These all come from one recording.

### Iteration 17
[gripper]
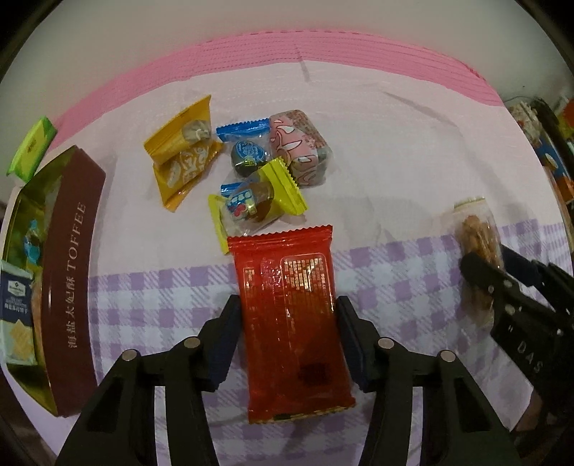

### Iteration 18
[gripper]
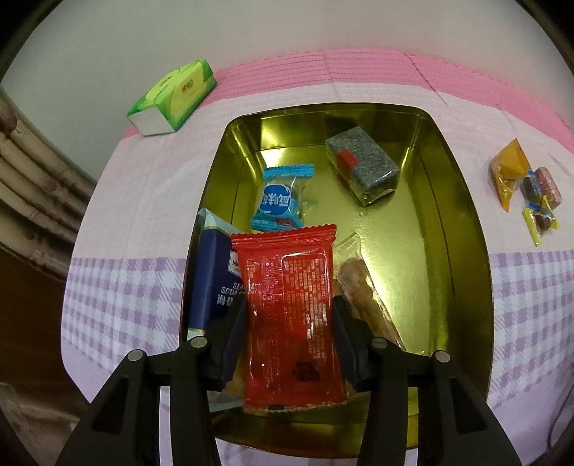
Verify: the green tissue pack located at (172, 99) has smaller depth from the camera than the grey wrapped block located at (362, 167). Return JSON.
{"value": false}
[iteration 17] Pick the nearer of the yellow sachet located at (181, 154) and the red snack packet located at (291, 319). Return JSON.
{"value": "red snack packet"}
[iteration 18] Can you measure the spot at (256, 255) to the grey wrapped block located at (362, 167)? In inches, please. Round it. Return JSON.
{"value_in": 4}
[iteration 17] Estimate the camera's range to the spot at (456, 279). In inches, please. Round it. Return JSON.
{"value_in": 5}
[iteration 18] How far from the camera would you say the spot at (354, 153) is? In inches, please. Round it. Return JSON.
{"value_in": 6}
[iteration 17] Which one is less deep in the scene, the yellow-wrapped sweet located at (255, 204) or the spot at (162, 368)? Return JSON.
{"value": "spot at (162, 368)"}
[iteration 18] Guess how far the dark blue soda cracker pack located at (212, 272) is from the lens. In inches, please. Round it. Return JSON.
{"value_in": 5}
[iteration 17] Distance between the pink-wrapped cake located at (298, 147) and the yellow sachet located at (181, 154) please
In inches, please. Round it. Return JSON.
{"value_in": 3}
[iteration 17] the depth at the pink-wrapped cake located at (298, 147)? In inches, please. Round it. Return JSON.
{"value_in": 5}
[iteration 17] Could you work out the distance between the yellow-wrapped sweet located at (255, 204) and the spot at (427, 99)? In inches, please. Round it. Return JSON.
{"value_in": 11}
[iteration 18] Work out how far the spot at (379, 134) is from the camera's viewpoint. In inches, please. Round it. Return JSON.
{"value_in": 7}
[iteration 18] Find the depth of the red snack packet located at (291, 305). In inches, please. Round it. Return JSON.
{"value_in": 4}
